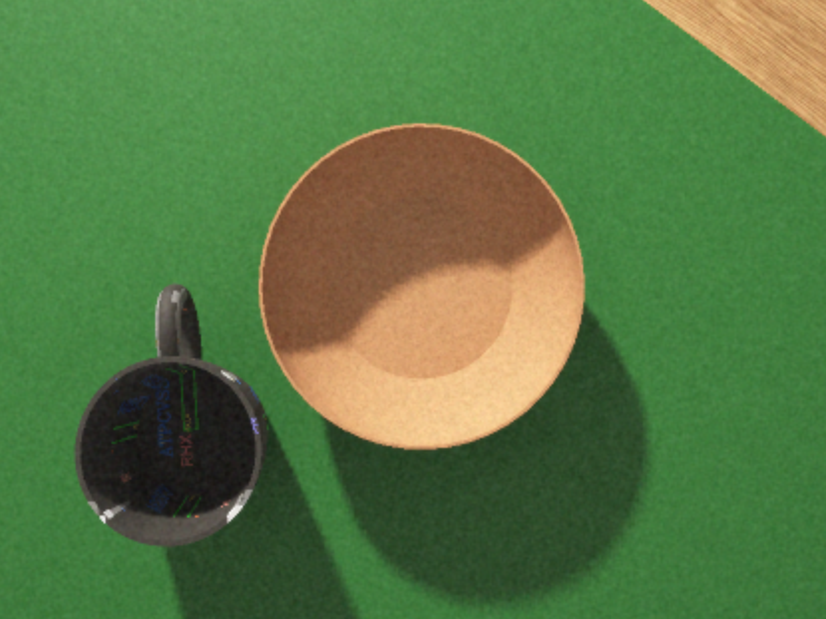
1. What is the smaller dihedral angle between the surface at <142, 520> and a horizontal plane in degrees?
85
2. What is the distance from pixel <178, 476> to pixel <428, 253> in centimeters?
15
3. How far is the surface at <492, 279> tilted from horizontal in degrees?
0
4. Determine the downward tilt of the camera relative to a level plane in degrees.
90
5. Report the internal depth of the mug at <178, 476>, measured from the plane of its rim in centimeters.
5
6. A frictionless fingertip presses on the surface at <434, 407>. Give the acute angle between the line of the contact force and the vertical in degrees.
39
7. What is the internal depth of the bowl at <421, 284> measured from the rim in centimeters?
3
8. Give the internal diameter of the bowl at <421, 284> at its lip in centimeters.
13
